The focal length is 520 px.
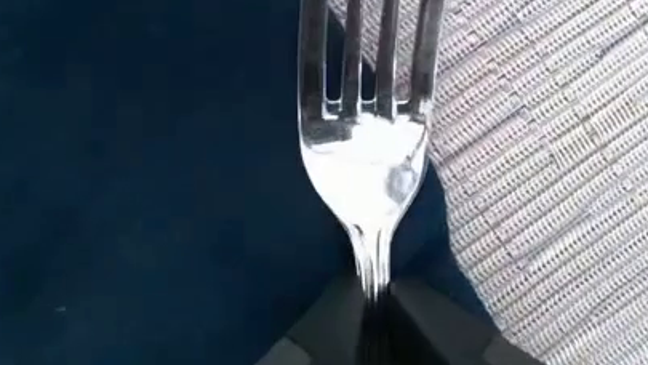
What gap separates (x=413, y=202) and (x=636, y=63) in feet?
0.202

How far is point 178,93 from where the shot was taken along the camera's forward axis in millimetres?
108

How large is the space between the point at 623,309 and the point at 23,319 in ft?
0.432

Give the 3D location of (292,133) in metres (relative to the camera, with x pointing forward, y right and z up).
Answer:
(0.109, -0.007, 0.010)

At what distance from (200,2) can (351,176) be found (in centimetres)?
4.7

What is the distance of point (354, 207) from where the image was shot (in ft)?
0.351

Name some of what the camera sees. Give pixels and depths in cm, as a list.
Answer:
- napkin (50, 151): 10.5 cm
- fork (367, 151): 10.9 cm

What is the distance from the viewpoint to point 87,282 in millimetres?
106

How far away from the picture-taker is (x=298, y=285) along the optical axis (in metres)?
0.109

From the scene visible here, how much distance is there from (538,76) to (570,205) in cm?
3.0

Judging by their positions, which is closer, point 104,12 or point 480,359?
point 480,359

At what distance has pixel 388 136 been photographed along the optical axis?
11.0cm

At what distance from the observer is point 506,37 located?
11.6cm

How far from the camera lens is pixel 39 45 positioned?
0.105 m

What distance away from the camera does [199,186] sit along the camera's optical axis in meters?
0.108

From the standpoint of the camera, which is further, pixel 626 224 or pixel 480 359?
pixel 626 224

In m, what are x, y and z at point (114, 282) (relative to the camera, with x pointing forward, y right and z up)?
(0.106, -0.043, -0.021)
